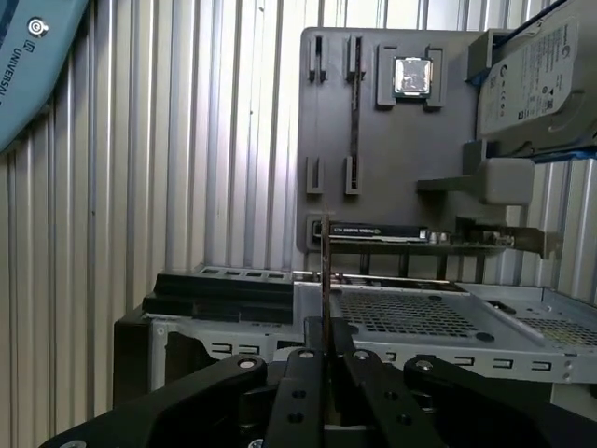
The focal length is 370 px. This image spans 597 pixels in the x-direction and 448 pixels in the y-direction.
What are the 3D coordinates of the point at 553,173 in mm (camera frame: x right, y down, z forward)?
(256, -55, 367)

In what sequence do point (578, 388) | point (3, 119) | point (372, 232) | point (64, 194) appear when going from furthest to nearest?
point (64, 194), point (3, 119), point (372, 232), point (578, 388)

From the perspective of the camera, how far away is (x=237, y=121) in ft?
1.182

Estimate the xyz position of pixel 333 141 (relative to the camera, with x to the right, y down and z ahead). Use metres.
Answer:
(0.033, -0.084, 0.356)

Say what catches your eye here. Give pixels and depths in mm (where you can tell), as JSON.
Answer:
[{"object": "expansion card", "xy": [420, 233], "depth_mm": 294}, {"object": "ram", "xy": [324, 279]}]

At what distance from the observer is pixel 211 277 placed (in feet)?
0.783

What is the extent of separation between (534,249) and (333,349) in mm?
199

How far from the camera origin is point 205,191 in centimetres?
36.6

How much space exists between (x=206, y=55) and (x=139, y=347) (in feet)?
0.912

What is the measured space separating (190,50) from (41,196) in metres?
0.208

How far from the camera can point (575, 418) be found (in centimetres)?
8.4

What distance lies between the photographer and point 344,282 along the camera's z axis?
13.27 inches

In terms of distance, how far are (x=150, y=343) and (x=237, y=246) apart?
6.78 inches

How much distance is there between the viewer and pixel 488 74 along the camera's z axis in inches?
13.00

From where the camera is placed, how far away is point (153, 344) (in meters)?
0.208

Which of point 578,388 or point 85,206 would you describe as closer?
point 578,388

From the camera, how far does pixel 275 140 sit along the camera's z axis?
0.362 metres

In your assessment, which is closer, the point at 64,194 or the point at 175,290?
the point at 175,290
